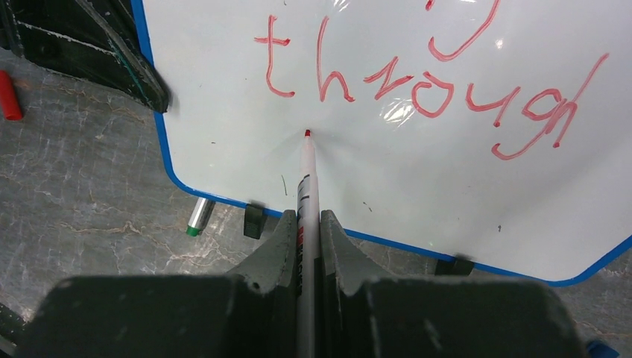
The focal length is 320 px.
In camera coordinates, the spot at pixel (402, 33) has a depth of 14.3 centimetres.
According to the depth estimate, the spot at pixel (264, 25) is 15.3 centimetres from the camera.
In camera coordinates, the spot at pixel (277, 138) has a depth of 19.3 centimetres.
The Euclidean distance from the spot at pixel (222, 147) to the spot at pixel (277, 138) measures 3.9 centimetres.
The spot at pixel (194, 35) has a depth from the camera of 16.2 centimetres.
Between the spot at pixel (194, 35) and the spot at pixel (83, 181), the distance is 19.2 centimetres.
